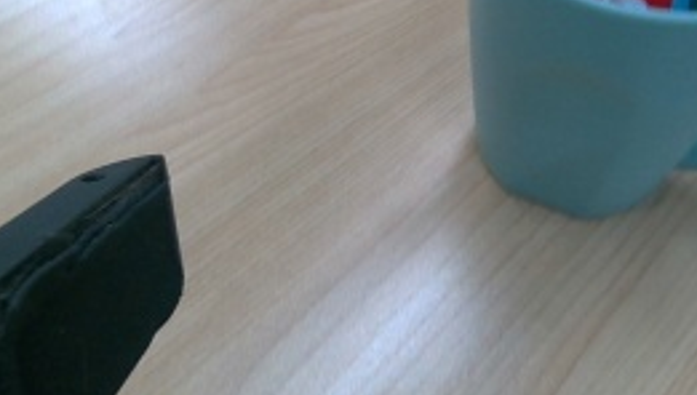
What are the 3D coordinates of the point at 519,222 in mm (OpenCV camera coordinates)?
(61, 9, 200)

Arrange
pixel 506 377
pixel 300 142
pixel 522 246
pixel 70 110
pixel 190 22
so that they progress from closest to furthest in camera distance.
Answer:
pixel 506 377
pixel 522 246
pixel 300 142
pixel 70 110
pixel 190 22

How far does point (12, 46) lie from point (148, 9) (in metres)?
0.060

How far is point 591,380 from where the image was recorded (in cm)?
17.0

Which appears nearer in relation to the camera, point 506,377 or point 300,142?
point 506,377

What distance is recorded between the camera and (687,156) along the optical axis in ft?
0.590

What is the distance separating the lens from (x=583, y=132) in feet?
0.506

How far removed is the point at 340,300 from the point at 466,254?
45 mm

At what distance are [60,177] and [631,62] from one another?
20.6cm

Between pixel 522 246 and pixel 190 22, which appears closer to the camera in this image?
pixel 522 246

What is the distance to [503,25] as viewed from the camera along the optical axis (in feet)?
0.456

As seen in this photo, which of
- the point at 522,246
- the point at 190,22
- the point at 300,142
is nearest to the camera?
the point at 522,246

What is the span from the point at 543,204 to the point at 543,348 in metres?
0.052

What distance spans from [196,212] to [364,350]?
0.267 feet

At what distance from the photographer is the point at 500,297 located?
0.614 ft

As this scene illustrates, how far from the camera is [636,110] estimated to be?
13.8 cm

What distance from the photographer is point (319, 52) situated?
0.254 m

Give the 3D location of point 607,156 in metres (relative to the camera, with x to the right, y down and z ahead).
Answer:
(0.075, -0.012, 0.160)

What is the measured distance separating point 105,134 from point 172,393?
0.361ft

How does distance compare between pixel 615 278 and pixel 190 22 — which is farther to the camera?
pixel 190 22

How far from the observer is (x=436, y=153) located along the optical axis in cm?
21.9

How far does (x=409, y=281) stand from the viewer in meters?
0.195

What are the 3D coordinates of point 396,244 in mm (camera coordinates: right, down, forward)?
(17, 16, 202)
